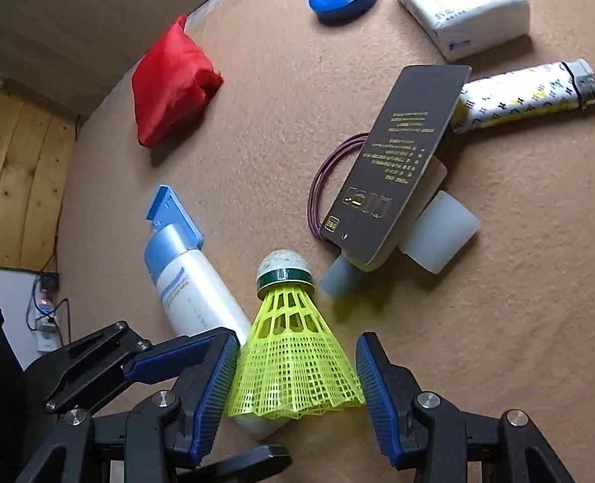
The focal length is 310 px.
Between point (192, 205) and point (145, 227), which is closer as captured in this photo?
point (192, 205)

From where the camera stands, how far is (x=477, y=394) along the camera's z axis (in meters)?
0.096

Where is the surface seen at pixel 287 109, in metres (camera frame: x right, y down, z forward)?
(-0.006, -0.082, 0.179)

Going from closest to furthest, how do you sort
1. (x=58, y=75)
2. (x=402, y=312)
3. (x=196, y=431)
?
1. (x=196, y=431)
2. (x=402, y=312)
3. (x=58, y=75)

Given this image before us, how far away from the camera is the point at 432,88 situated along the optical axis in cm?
10.7

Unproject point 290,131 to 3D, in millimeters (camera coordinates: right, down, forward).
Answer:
(-4, -65, 175)

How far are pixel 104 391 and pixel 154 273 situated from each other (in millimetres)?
84

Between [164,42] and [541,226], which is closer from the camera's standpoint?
[541,226]

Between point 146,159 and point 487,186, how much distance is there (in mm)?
302

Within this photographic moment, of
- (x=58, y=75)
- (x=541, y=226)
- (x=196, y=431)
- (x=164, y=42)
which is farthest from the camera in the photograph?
(x=58, y=75)

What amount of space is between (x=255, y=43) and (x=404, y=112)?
0.160m

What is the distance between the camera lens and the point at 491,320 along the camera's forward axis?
0.326 ft

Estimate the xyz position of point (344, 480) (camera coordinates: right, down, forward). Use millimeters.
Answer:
(24, 120, 121)

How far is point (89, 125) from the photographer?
20.55 inches

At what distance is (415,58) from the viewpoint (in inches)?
5.18

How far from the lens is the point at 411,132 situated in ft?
0.364

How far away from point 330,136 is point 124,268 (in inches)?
9.80

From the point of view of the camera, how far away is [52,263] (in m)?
0.517

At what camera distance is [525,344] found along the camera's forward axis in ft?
0.292

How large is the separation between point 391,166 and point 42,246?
704mm

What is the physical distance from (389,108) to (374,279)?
0.078 meters

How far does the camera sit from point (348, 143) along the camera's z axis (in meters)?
0.148

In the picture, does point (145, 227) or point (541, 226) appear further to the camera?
point (145, 227)
